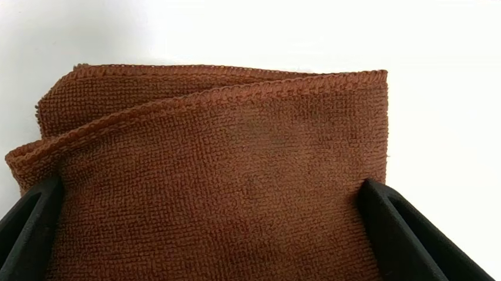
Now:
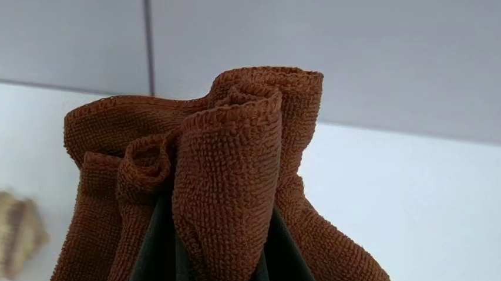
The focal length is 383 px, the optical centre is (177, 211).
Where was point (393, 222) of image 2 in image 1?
[460, 161]
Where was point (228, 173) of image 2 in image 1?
moved
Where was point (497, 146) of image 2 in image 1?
out of view
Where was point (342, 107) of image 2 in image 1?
out of view
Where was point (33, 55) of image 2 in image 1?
out of view
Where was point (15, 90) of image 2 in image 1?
out of view
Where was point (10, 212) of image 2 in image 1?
out of view
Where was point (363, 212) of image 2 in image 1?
[398, 148]
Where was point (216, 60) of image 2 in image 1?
out of view
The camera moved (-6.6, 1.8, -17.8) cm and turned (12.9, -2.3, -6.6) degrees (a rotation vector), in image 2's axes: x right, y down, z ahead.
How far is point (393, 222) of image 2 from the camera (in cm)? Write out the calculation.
Match in image 1: (460, 161)
Lens distortion: small
Corrected for the turn = (460, 161) rotated by (-12.9, 2.3, 6.6) degrees = (485, 282)
Shift in x = 485 − 393 = 92 px
Pixels from centre = 485 − 177 = 308 px
Depth = (focal length × move right − pixels from centre × move ahead) ÷ shift = (383 × (-6.6) − 308 × (-17.8)) ÷ 92 = (-2527.8 − (-5482.4)) ÷ 92 = 2954.6 ÷ 92 = 32.1 cm
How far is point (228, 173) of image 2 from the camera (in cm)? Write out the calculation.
Match in image 1: it moved, so can't triangulate
Depth ≈ 7.9 cm
